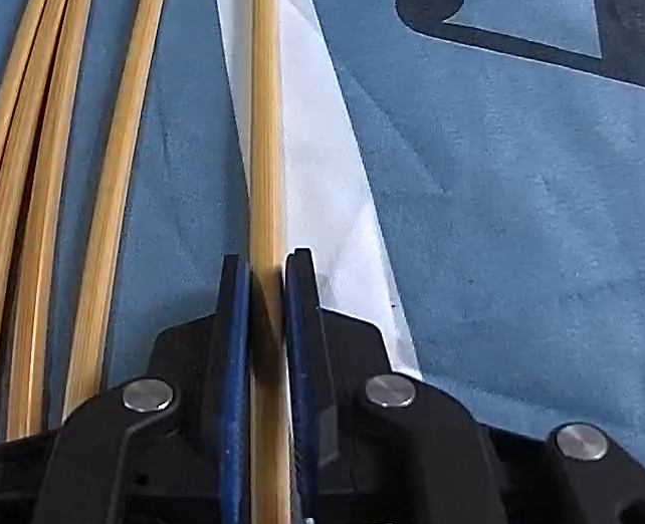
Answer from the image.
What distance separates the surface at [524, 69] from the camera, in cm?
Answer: 15.9
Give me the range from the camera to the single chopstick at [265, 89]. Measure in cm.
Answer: 15.4
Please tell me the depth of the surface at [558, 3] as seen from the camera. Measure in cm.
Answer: 17.0
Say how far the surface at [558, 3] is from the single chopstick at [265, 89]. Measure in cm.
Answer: 9.6
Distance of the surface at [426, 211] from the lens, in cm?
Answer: 14.2
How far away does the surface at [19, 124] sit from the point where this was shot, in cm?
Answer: 14.7
